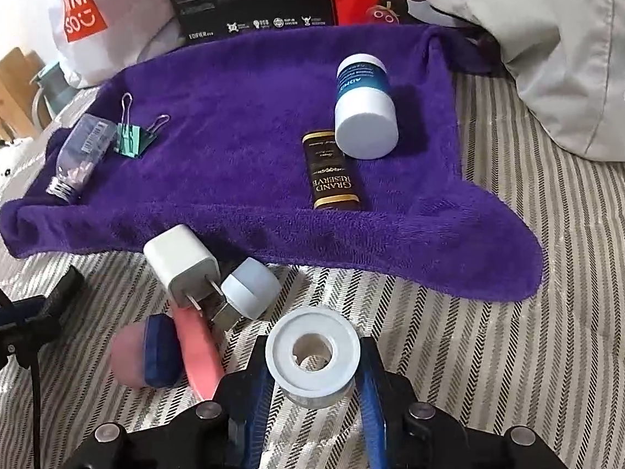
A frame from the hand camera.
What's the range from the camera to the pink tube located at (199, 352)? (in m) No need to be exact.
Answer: About 0.14 m.
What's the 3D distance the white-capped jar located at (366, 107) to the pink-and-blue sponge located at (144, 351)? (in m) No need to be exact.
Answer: About 0.17 m.
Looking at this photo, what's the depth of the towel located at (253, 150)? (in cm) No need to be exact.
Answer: About 22 cm.
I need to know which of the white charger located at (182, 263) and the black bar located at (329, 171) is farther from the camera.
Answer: The black bar.
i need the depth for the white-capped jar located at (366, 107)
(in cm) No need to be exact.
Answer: About 17 cm.
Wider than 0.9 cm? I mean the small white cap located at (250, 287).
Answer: Yes.
